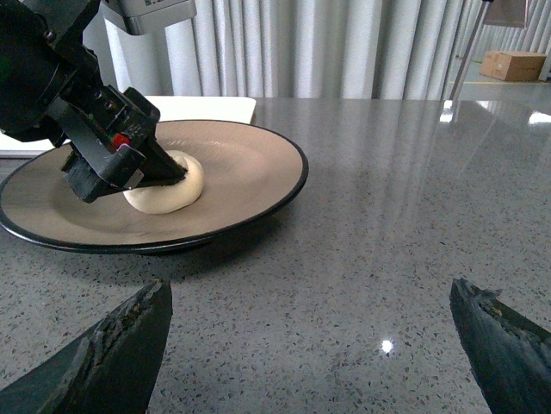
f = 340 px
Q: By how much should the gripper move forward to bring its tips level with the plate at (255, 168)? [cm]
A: 20.1 centimeters
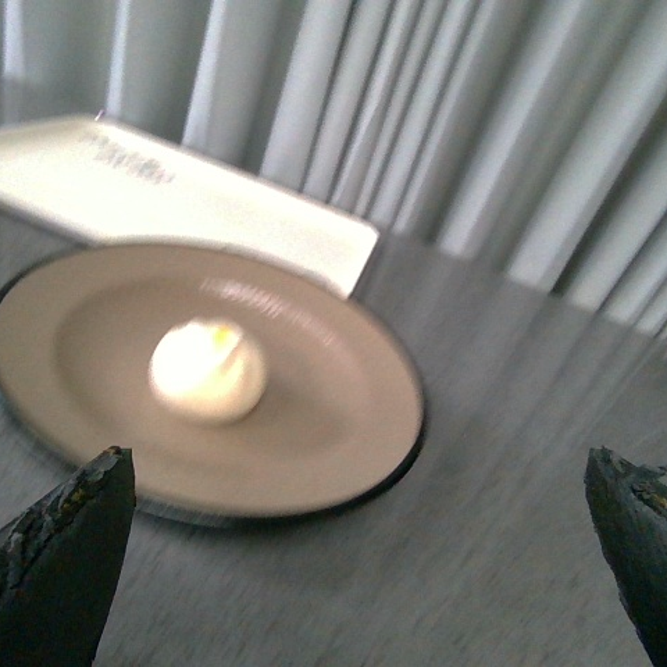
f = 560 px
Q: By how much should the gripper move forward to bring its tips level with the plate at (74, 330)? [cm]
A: 17.2 centimeters
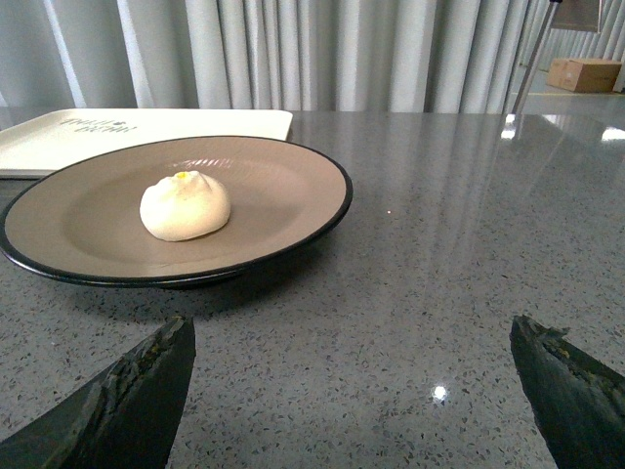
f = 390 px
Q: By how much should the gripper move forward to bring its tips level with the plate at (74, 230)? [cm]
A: 14.0 centimeters
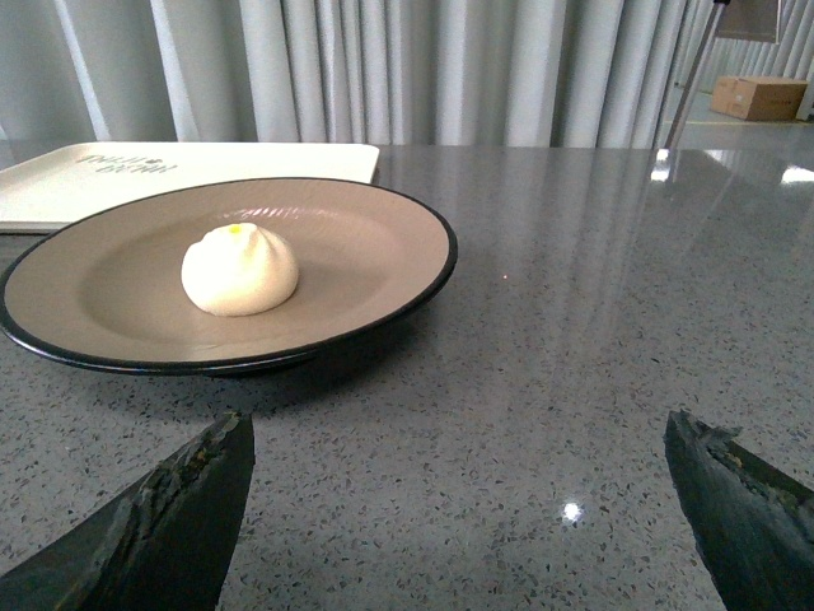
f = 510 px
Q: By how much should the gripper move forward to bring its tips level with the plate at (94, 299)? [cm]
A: 14.0 centimeters
